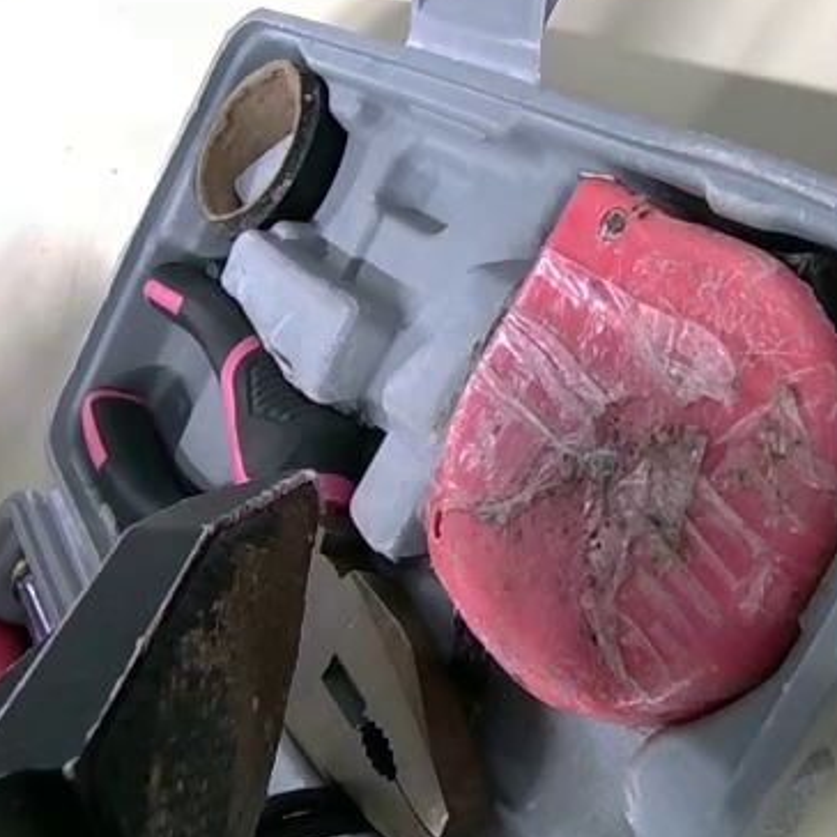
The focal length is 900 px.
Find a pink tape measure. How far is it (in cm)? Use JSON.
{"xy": [647, 470], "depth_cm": 10.1}
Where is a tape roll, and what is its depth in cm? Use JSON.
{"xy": [265, 134], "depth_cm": 19.4}
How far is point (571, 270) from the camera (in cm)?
11.2
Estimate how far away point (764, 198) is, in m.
0.100
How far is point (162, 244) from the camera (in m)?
0.210
